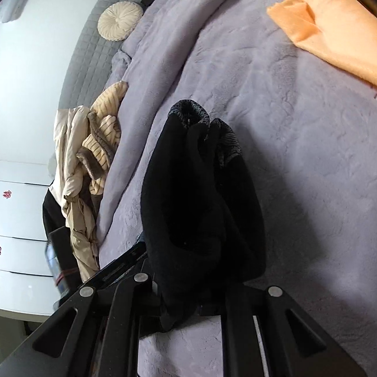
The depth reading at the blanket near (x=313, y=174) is 9.6 cm.
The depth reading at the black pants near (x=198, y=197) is 9.0 cm.
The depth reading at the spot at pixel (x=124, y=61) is 88.9 cm.
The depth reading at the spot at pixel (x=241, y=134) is 15.0 cm.
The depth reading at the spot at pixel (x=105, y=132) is 50.4 cm.
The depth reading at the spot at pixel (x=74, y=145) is 51.2 cm.
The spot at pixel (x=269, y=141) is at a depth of 12.8 cm.
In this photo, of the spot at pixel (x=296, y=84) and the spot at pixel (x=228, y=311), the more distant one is the spot at pixel (x=296, y=84).
